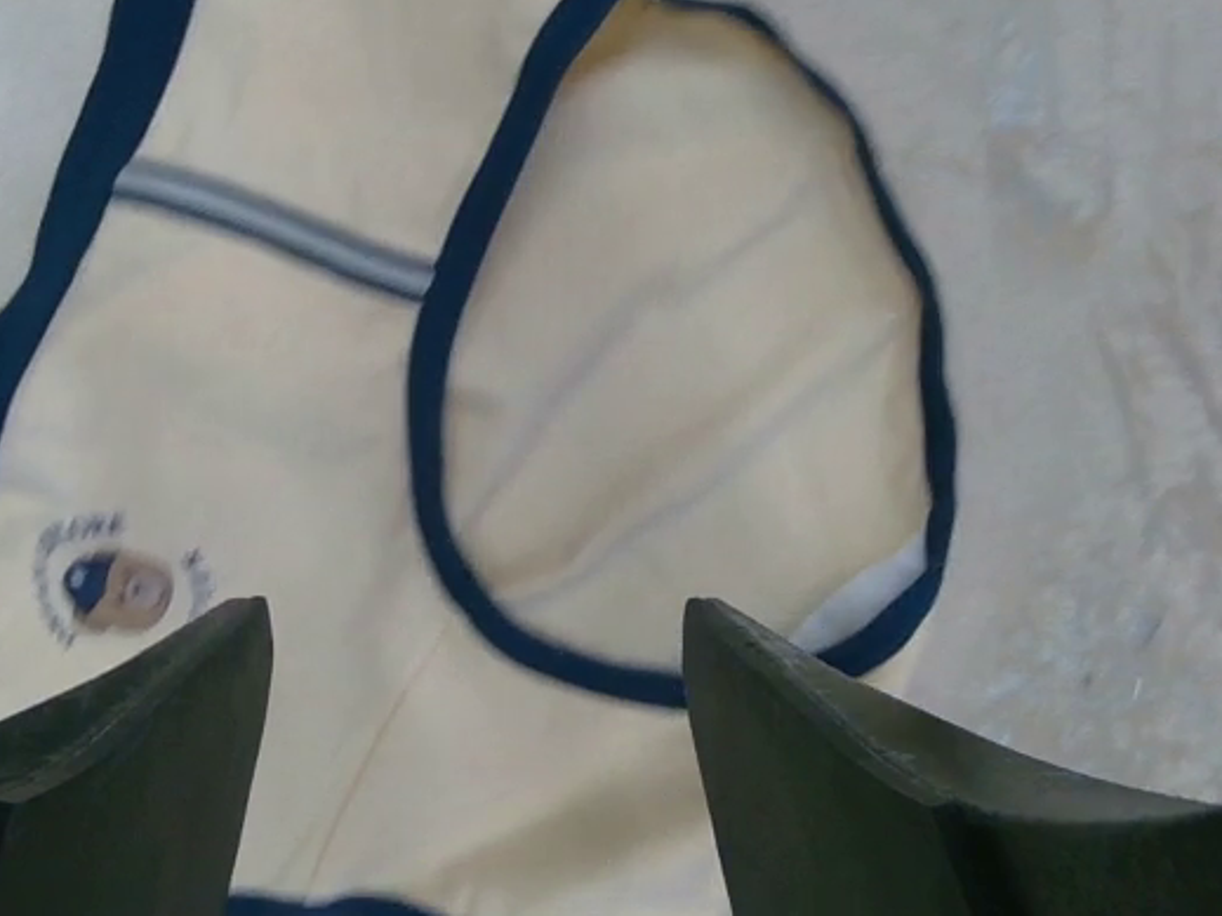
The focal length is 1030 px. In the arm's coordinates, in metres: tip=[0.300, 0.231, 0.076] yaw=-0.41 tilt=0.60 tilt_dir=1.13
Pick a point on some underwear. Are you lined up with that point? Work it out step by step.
Underwear: pixel (450, 363)
Where the gripper would land if lowered straight down: (463, 493)
Gap right in the picture ≈ -0.003 m
Gap up in the picture ≈ 0.028 m
Picture right, in the arm's axes = (cos(yaw), sin(yaw)) = (cos(-0.41), sin(-0.41)) = (0.917, -0.399)
Picture up, in the arm's axes = (-sin(yaw), cos(yaw)) = (0.399, 0.917)
Move = gap right * picture right + gap up * picture up = -0.003 * (0.917, -0.399) + 0.028 * (0.399, 0.917) = (0.008, 0.027) m
New position = tip + move = (0.300, 0.231) + (0.008, 0.027) = (0.308, 0.258) m
Distance to move = sqrt(0.008^2 + 0.027^2) = 0.028 m
Lined up (within 0.02 m)? 0.028 >= 0.02, so no
